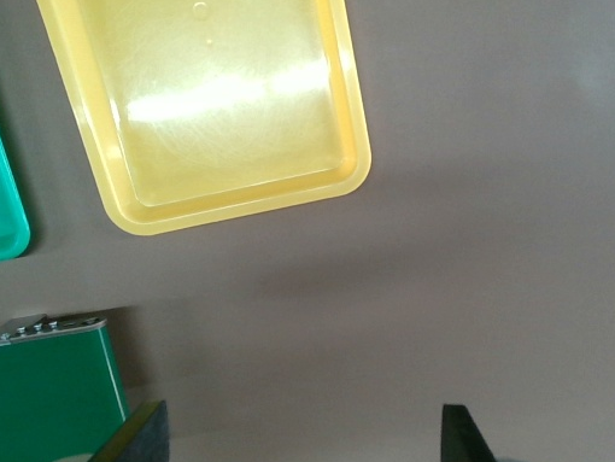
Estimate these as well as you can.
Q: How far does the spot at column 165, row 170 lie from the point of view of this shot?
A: The camera sees the spot at column 165, row 170 at a depth of 19.1 inches.
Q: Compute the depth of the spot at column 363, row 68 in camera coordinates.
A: The picture puts the spot at column 363, row 68 at a depth of 18.6 inches.
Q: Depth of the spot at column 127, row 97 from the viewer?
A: From the viewpoint of this photo, the spot at column 127, row 97 is 18.5 inches away.
